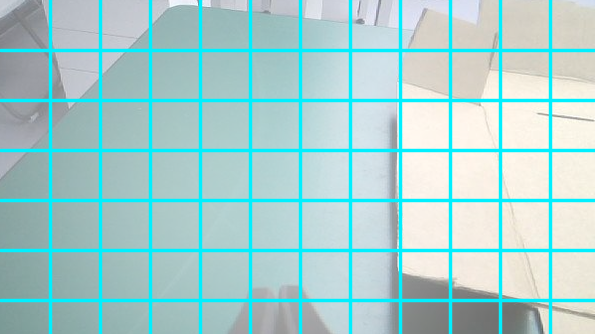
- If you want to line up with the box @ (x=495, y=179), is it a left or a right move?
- I'd say right.
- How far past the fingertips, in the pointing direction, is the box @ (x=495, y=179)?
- 306 millimeters along the approach axis.
